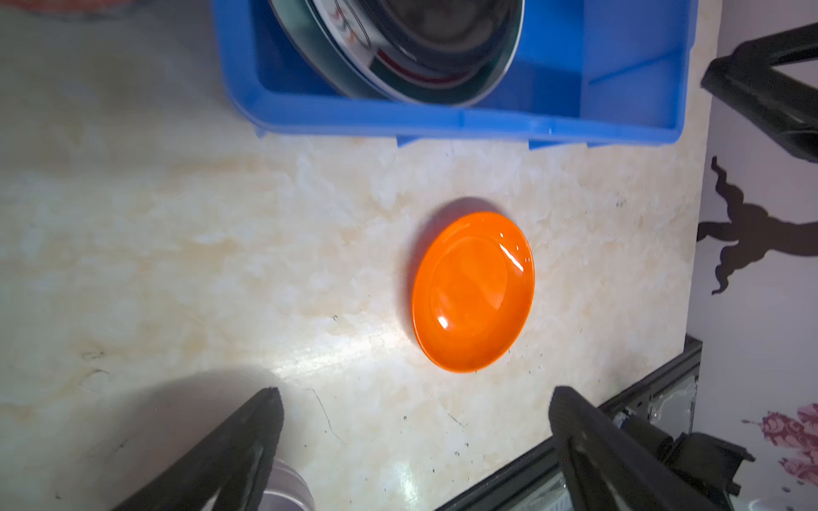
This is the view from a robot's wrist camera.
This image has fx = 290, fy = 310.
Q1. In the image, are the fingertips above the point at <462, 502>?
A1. Yes.

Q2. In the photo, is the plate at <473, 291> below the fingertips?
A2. No.

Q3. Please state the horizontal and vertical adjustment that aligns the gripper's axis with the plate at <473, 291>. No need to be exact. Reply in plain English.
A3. Move the gripper 7 cm to the right and 9 cm down.

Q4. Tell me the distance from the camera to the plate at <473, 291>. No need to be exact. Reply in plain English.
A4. The plate at <473, 291> sits about 30 cm away.

